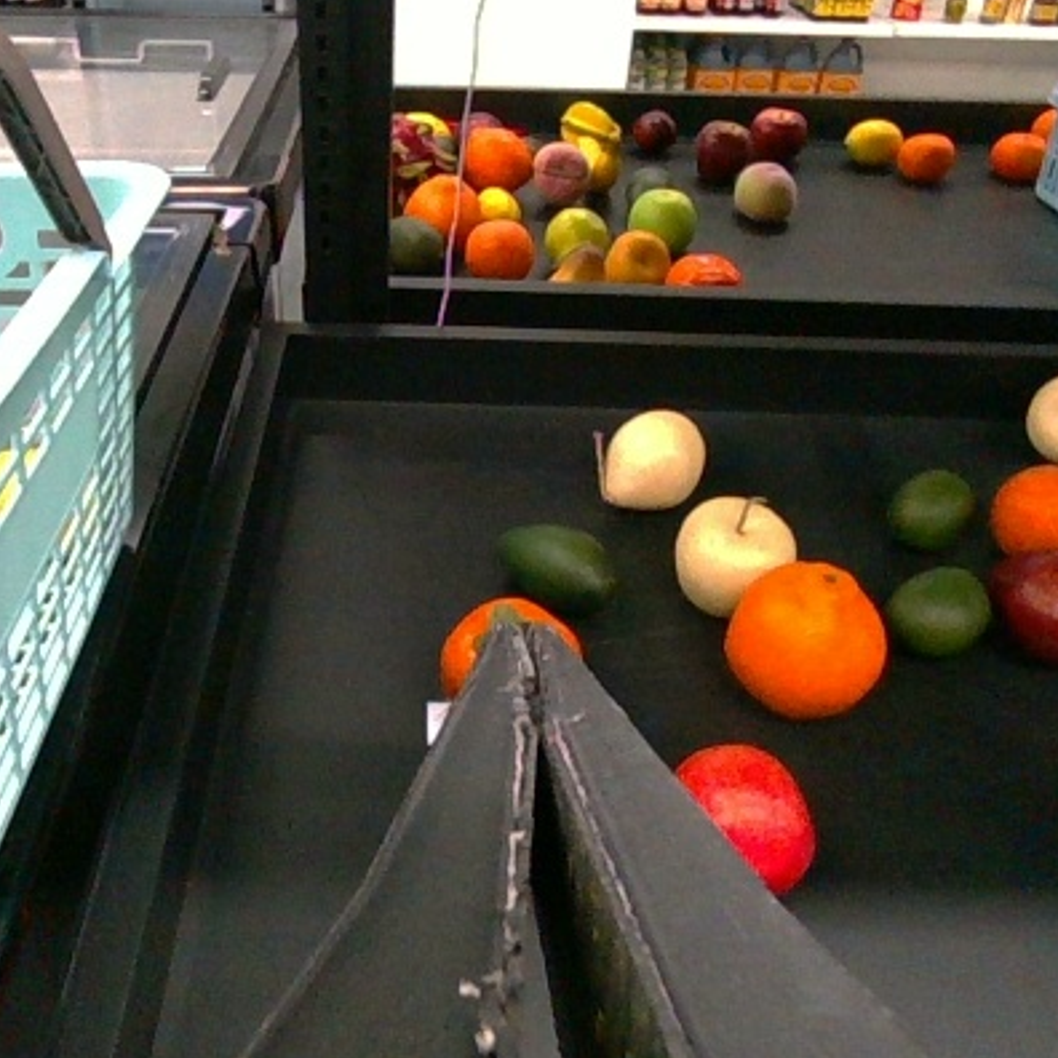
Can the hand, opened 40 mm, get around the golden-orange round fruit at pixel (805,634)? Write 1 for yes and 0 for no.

0

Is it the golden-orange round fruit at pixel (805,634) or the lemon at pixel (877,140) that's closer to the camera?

The golden-orange round fruit

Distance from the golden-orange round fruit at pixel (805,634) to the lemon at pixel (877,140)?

Approx. 123.3 cm

